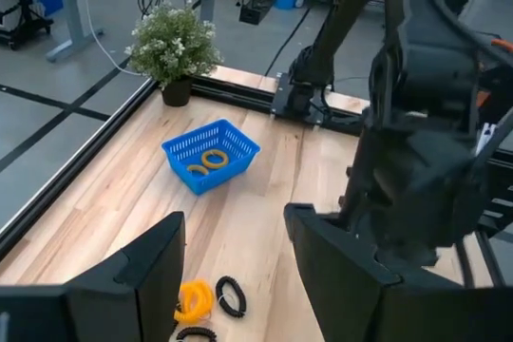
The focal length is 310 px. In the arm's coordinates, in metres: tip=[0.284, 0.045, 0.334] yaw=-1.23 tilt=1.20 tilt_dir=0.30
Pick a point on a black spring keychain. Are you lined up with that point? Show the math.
Black spring keychain: pixel (234, 313)
Spot straight below the gripper: below the image
Offset right in the image ≈ 0.050 m
Offset up in the image ≈ 0.121 m
Image right, in the arm's axes = (cos(yaw), sin(yaw)) = (cos(-1.23), sin(-1.23)) = (0.334, -0.942)
Image up, in the arm's axes = (-sin(yaw), cos(yaw)) = (0.942, 0.334)
Move = offset right × image right + offset up × image up = 0.050 × (0.334, -0.942) + 0.121 × (0.942, 0.334) = (0.131, -0.007) m
Goal = tip + move = (0.284, 0.045) + (0.131, -0.007) = (0.415, 0.038) m
Length of the move = √(0.131² + (-0.007)²) = 0.131 m
Lined up (within 0.02 m)? 0.131 ≥ 0.02, so no
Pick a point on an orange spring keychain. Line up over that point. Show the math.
Orange spring keychain: pixel (196, 291)
Spot straight below the gripper: below the image
Offset right in the image ≈ -0.002 m
Offset up in the image ≈ 0.146 m
Image right, in the arm's axes = (cos(yaw), sin(yaw)) = (cos(-1.23), sin(-1.23)) = (0.334, -0.942)
Image up, in the arm's axes = (-sin(yaw), cos(yaw)) = (0.942, 0.334)
Move = offset right × image right + offset up × image up = -0.002 × (0.334, -0.942) + 0.146 × (0.942, 0.334) = (0.137, 0.051) m
Goal = tip + move = (0.284, 0.045) + (0.137, 0.051) = (0.421, 0.096) m
Length of the move = √(0.137² + 0.051²) = 0.146 m
Lined up before moving (within 0.02 m)? 0.146 ≥ 0.02, so no
